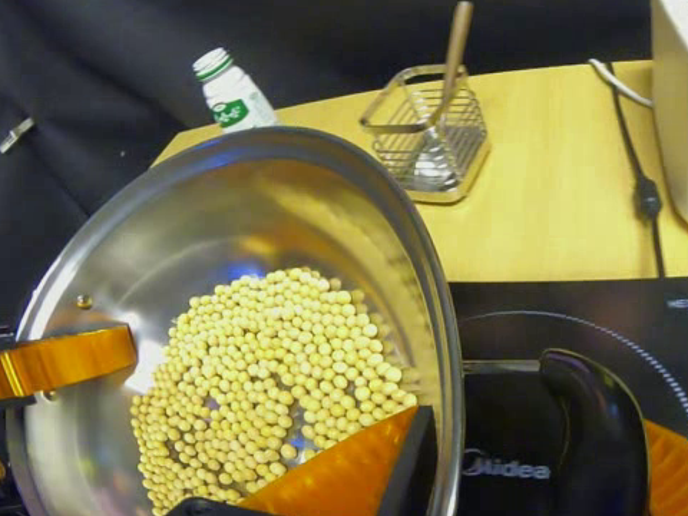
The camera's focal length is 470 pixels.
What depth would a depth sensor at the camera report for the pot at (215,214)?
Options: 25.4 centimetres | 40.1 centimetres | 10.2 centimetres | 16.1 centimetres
25.4 centimetres
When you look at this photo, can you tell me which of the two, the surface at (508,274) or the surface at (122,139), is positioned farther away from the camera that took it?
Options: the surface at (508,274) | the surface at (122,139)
the surface at (122,139)
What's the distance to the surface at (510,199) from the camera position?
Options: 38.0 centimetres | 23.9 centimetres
38.0 centimetres
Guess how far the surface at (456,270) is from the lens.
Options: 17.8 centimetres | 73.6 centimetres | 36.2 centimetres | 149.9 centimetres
36.2 centimetres
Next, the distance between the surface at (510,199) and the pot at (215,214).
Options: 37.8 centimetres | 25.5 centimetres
25.5 centimetres
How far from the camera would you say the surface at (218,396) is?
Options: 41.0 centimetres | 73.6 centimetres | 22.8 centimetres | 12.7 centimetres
22.8 centimetres
